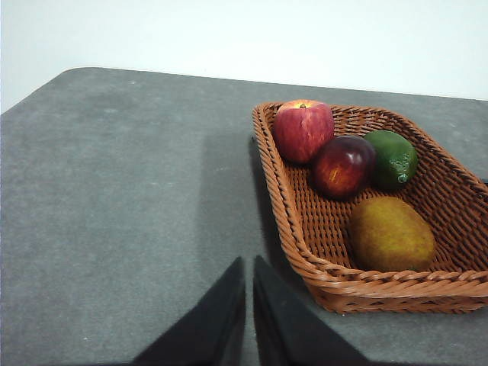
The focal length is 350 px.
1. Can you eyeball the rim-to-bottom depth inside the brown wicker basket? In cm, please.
5 cm
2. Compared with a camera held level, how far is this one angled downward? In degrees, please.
33 deg
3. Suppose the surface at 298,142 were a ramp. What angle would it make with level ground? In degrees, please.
89 deg
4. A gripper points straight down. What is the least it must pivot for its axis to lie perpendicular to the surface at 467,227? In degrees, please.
68 deg
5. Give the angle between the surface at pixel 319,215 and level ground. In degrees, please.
1 deg
